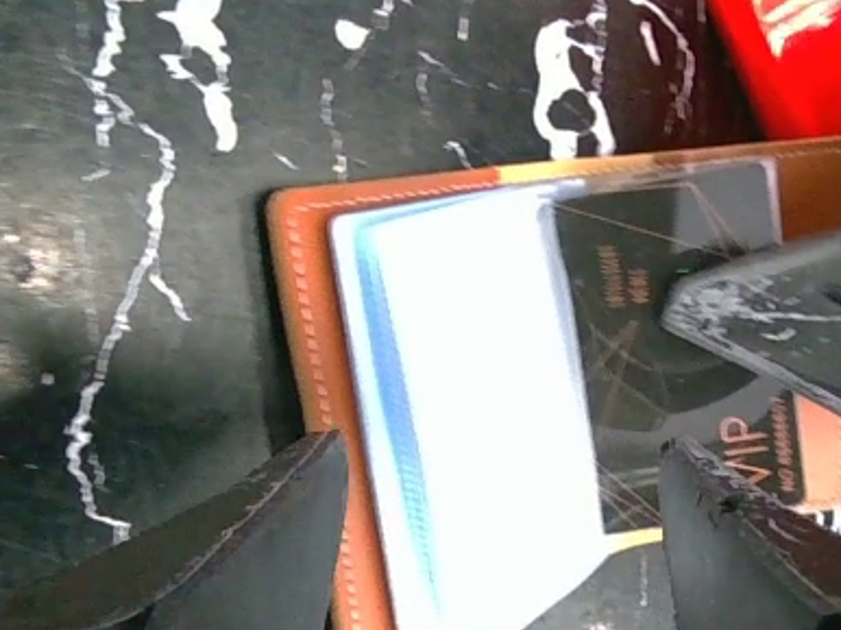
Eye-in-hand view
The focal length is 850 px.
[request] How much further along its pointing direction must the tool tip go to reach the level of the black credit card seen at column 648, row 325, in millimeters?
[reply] Estimated 53 mm.
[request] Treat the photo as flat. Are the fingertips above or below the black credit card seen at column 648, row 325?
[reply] In the photo, the fingertips are below the black credit card seen at column 648, row 325.
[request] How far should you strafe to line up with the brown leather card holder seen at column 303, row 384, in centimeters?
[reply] 3.8 cm left to line up with the brown leather card holder seen at column 303, row 384.
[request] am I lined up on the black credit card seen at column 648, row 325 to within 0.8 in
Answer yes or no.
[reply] No
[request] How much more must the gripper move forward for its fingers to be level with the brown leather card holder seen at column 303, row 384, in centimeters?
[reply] That'd be 1.8 cm.
